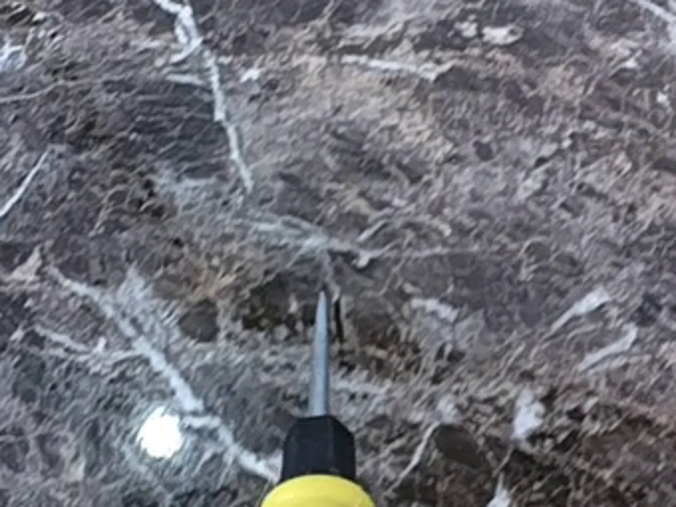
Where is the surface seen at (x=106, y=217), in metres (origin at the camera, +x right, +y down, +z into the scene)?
(-0.094, -0.015, 0.265)

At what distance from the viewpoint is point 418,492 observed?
19.4 centimetres

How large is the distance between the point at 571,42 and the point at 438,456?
182 millimetres

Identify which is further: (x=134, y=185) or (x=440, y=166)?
(x=134, y=185)

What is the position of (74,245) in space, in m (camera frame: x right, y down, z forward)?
(-0.106, -0.004, 0.261)

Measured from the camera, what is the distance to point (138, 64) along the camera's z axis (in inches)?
12.19

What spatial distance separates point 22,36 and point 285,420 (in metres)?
0.273

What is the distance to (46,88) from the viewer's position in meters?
0.316

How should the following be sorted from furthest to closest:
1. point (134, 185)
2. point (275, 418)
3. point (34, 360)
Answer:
1. point (134, 185)
2. point (34, 360)
3. point (275, 418)

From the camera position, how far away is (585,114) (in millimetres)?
252

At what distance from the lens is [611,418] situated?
0.636 ft

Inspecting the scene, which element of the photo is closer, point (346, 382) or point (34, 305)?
point (346, 382)

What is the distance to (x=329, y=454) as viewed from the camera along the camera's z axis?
0.356 feet

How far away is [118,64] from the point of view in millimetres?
312

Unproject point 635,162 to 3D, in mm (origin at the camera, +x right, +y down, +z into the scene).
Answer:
(111, -35, 237)

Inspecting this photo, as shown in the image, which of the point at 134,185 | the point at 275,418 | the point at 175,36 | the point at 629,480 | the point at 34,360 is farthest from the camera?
the point at 175,36

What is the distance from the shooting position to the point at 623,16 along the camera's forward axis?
0.902 ft

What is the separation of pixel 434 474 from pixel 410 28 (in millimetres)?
189

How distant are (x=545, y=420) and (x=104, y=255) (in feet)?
0.568

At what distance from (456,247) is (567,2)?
0.138 m

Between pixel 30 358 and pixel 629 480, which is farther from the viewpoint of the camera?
pixel 30 358

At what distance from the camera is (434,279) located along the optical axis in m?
0.228
